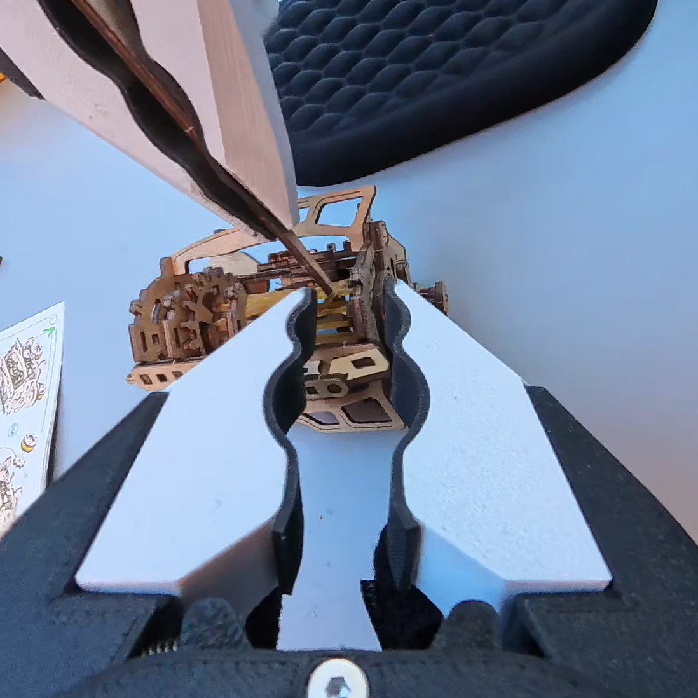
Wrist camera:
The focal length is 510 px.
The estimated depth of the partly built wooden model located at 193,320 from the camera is 0.164 meters.
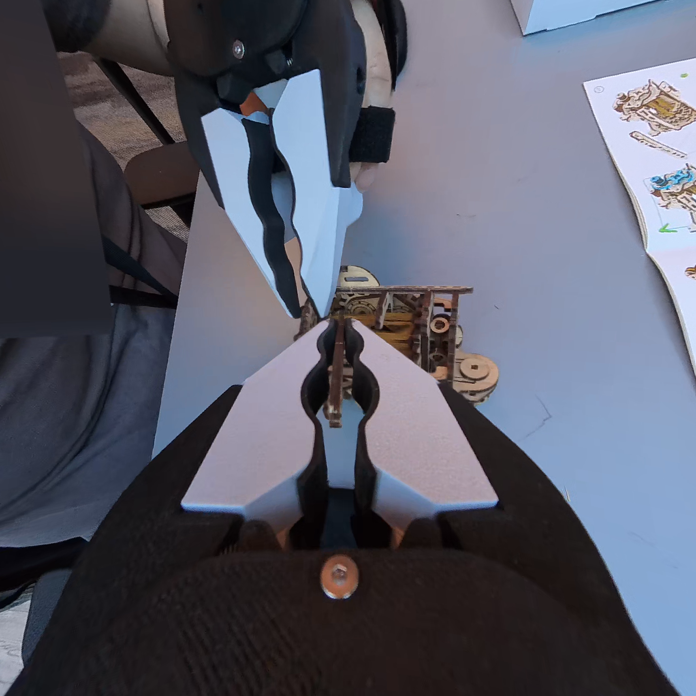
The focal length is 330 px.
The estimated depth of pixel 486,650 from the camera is 0.043 meters.
